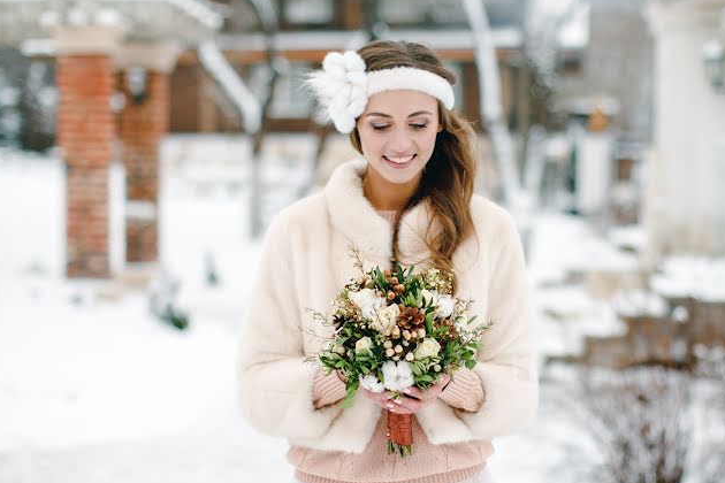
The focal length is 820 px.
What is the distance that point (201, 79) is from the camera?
97.9 feet

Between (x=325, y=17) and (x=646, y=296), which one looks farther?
(x=325, y=17)

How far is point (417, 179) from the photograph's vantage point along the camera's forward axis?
2.46 meters

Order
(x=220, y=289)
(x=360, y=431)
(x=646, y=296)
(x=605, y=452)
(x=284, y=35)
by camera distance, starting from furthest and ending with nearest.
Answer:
1. (x=284, y=35)
2. (x=220, y=289)
3. (x=646, y=296)
4. (x=605, y=452)
5. (x=360, y=431)

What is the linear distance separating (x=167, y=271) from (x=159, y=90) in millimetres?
2650

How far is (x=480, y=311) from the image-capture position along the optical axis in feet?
7.66

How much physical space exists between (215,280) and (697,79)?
705 cm

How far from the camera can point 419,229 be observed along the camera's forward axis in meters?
2.34

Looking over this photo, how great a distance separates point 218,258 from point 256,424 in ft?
42.0

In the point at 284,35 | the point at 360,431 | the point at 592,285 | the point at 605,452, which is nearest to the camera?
the point at 360,431

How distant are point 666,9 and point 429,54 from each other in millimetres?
8809

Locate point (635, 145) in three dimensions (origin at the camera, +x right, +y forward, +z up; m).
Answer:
(8.83, 26.34, 3.10)

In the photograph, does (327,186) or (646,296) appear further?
(646,296)

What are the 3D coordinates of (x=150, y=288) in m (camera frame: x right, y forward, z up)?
(-2.60, 10.24, -0.57)

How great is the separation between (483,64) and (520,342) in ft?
42.9

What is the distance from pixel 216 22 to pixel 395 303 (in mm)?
9585

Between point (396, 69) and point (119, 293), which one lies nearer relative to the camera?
point (396, 69)

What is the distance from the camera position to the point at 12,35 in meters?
9.80

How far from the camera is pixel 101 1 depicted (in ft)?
30.0

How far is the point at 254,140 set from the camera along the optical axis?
56.3 ft

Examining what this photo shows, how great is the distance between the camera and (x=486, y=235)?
240 cm

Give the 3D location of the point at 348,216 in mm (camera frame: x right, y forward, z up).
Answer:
(-40, 2338, 70)

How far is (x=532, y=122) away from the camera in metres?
18.5
